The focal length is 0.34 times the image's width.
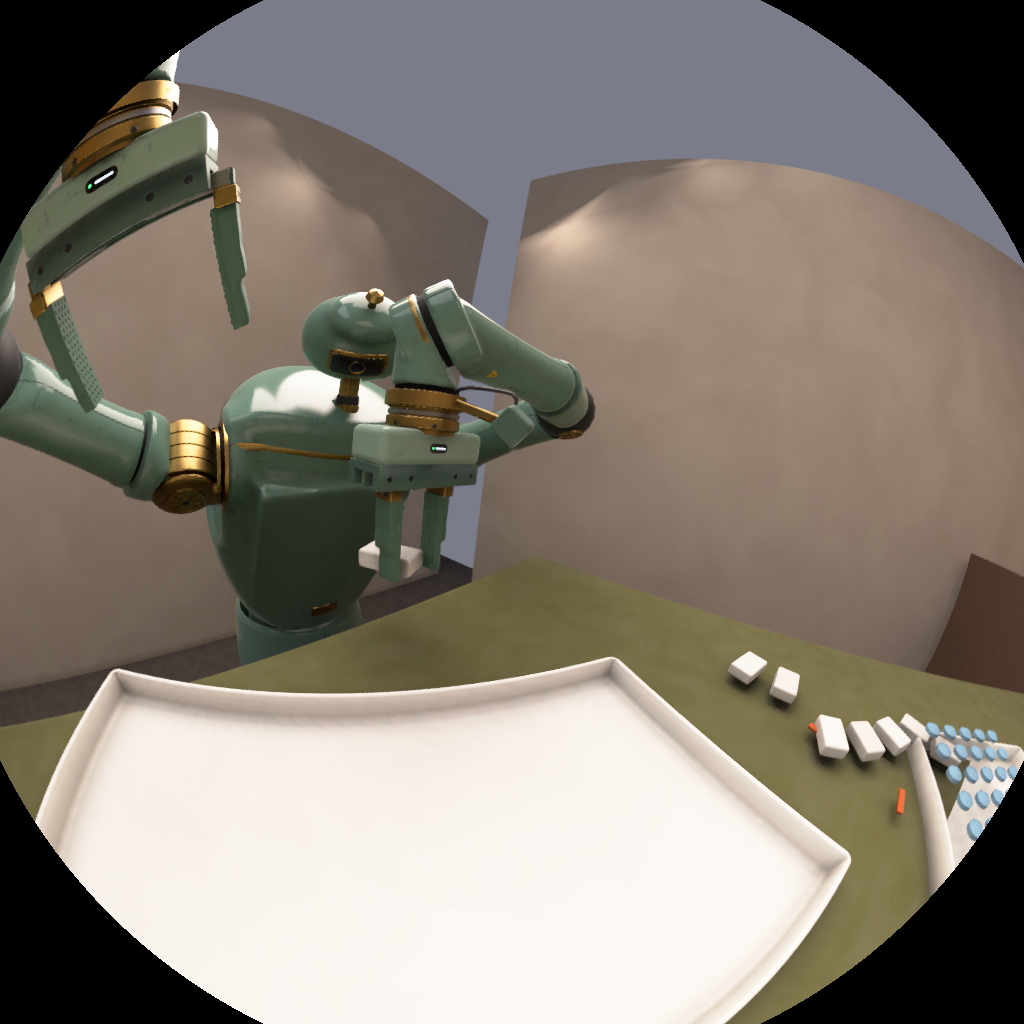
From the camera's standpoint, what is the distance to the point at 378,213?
1122 mm

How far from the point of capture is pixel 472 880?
0.099 meters

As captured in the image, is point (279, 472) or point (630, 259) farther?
point (630, 259)

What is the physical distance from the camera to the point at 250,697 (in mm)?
163

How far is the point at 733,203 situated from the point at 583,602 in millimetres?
1601

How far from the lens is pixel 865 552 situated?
2.369ft

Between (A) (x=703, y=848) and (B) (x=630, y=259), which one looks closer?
(A) (x=703, y=848)

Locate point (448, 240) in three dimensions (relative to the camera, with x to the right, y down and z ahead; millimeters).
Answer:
(-364, -1555, 1512)

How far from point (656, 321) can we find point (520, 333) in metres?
0.605

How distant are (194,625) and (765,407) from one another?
7.635 feet

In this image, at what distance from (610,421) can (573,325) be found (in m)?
0.442

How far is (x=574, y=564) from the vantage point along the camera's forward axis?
1.380 metres

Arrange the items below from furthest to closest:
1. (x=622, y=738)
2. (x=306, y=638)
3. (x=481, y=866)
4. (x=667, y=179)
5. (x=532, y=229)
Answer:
(x=532, y=229) → (x=667, y=179) → (x=306, y=638) → (x=622, y=738) → (x=481, y=866)

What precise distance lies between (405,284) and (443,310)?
163.5 cm

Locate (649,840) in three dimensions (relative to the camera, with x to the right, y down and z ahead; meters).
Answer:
(0.081, 0.194, 0.124)

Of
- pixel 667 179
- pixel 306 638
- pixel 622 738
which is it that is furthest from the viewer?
pixel 667 179

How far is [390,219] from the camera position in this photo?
1187 mm

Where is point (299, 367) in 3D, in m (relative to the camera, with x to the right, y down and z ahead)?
(-0.356, -0.242, 0.462)

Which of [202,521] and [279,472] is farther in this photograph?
[202,521]

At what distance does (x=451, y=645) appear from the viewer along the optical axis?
12.64 inches

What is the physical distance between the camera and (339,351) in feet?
1.182

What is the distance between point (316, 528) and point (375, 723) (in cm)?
36.3

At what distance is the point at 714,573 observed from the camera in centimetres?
106.5
